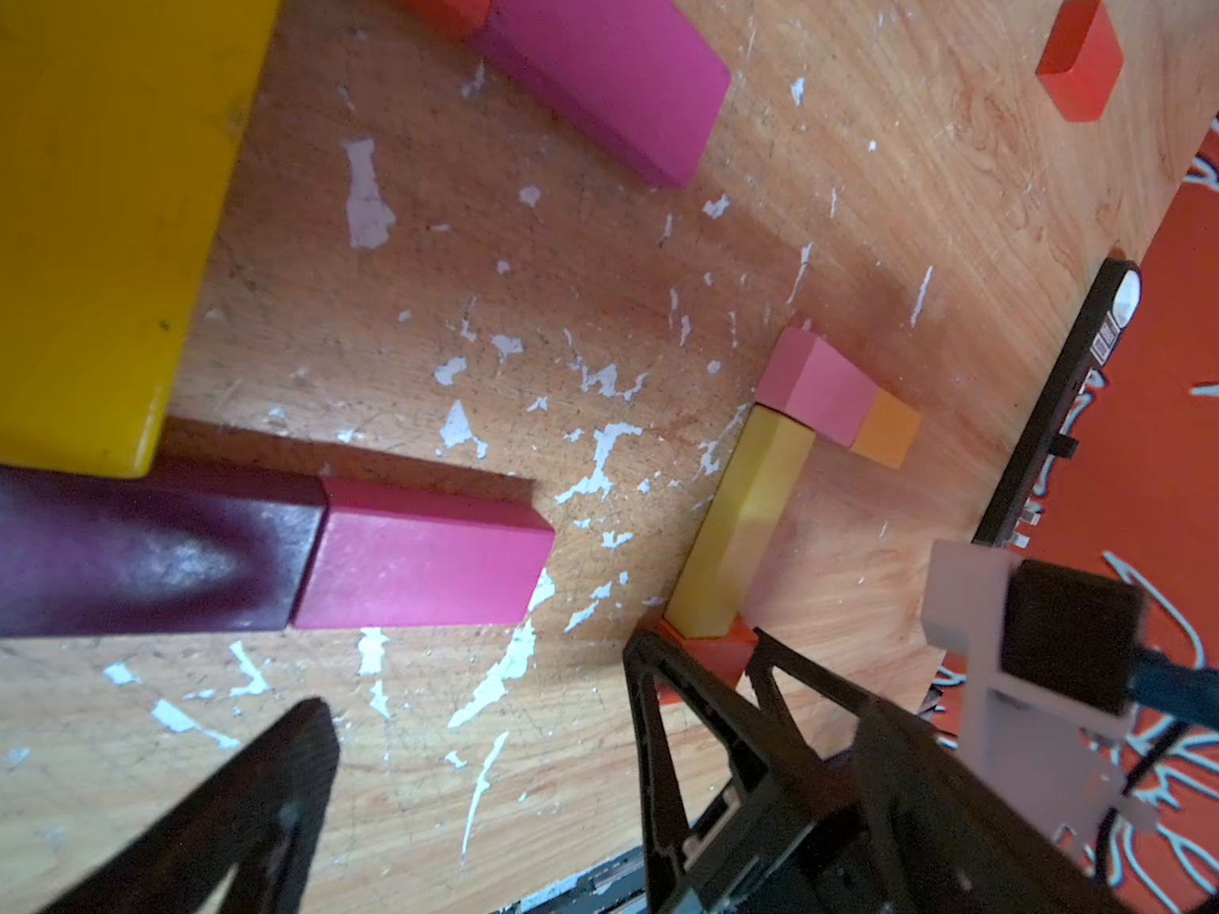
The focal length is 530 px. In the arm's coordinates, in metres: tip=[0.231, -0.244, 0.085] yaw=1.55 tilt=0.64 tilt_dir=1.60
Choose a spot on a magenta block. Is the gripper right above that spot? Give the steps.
Magenta block: pixel (419, 557)
Spot straight below the gripper: (467, 565)
Error right in the image ≈ -0.011 m
Error up in the image ≈ 0.008 m
Image right, in the arm's axes = (cos(yaw), sin(yaw)) = (cos(1.55), sin(1.55)) = (0.021, 1.000)
Image up, in the arm's axes = (-sin(yaw), cos(yaw)) = (-1.000, 0.021)
Move = error right × image right + error up × image up = -0.011 × (0.021, 1.000) + 0.008 × (-1.000, 0.021) = (-0.008, -0.011) m
New position = tip + move = (0.231, -0.244) + (-0.008, -0.011) = (0.223, -0.255) m
Distance to move = √((-0.008)² + (-0.011)²) = 0.014 m
Lined up (within 0.02 m)? 0.014 < 0.02, so yes
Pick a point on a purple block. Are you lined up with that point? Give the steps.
Purple block: pixel (61, 549)
Spot straight below the gripper: (467, 565)
Error right in the image ≈ -0.065 m
Error up in the image ≈ 0.034 m
Image right, in the arm's axes = (cos(yaw), sin(yaw)) = (cos(1.55), sin(1.55)) = (0.021, 1.000)
Image up, in the arm's axes = (-sin(yaw), cos(yaw)) = (-1.000, 0.021)
Move = error right × image right + error up × image up = -0.065 × (0.021, 1.000) + 0.034 × (-1.000, 0.021) = (-0.035, -0.064) m
New position = tip + move = (0.231, -0.244) + (-0.035, -0.064) = (0.196, -0.308) m
Distance to move = √((-0.035)² + (-0.064)²) = 0.073 m
Lined up (within 0.02 m)? 0.073 ≥ 0.02, so no
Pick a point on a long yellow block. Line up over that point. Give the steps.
Long yellow block: pixel (61, 213)
Spot straight below the gripper: (467, 565)
Error right in the image ≈ -0.050 m
Error up in the image ≈ 0.080 m
Image right, in the arm's axes = (cos(yaw), sin(yaw)) = (cos(1.55), sin(1.55)) = (0.021, 1.000)
Image up, in the arm's axes = (-sin(yaw), cos(yaw)) = (-1.000, 0.021)
Move = error right × image right + error up × image up = -0.050 × (0.021, 1.000) + 0.080 × (-1.000, 0.021) = (-0.081, -0.048) m
New position = tip + move = (0.231, -0.244) + (-0.081, -0.048) = (0.150, -0.292) m
Distance to move = √((-0.081)² + (-0.048)²) = 0.094 m
Lined up before the move (within 0.02 m)? 0.094 ≥ 0.02, so no
